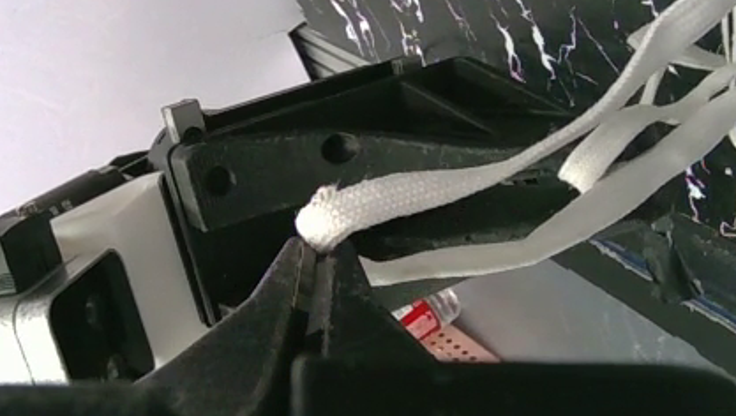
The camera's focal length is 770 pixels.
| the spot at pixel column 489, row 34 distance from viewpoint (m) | 0.48 |
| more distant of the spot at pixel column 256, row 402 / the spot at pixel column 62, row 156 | spot at pixel column 62, row 156 |
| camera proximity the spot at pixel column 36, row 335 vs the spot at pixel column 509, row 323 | spot at pixel column 36, row 335 |
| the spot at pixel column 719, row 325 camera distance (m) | 0.45 |
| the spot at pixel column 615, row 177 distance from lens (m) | 0.19 |
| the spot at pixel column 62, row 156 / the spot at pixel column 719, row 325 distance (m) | 0.63 |
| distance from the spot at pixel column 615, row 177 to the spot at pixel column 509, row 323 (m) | 0.66 |
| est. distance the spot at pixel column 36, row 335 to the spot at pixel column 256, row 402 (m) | 0.13 |
